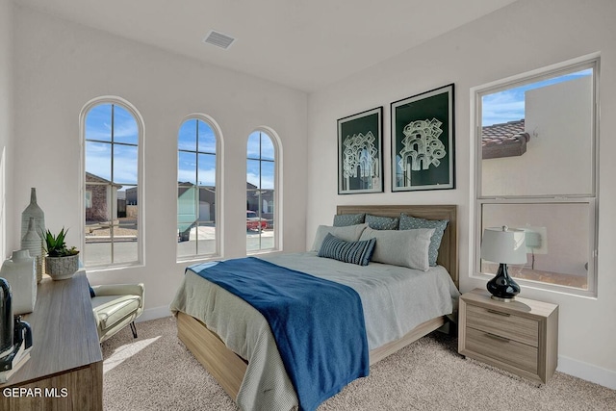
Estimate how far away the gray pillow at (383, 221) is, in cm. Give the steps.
Edges: (364, 221), (398, 224)
Actual span ~ 38.5 cm
Span in pixels = sqrt((398 - 364)**2 + (224 - 221)**2) = 34 px
Focal length ~ 310 px
Depth = focal length * actual span / span in pixels = 310 * 38.5 / 34 = 351.0 cm
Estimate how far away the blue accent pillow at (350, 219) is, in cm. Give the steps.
Edges: (333, 220), (364, 219)
Actual span ~ 39.4 cm
Span in pixels = sqrt((364 - 333)**2 + (220 - 219)**2) = 31 px
Depth = focal length * actual span / span in pixels = 310 * 39.4 / 31 = 394.0 cm
